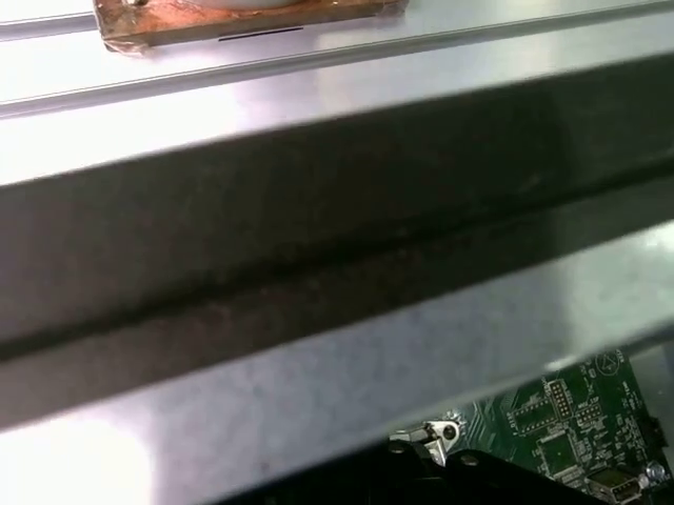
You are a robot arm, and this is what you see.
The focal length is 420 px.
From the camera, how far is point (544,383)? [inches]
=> 7.3 inches
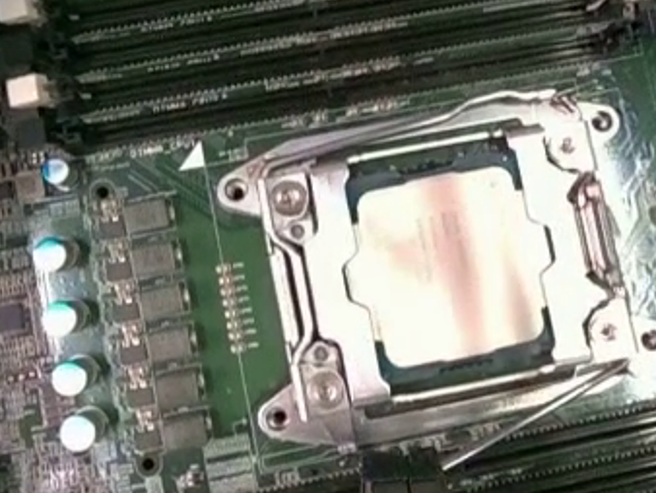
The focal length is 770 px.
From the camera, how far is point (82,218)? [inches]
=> 7.5 inches
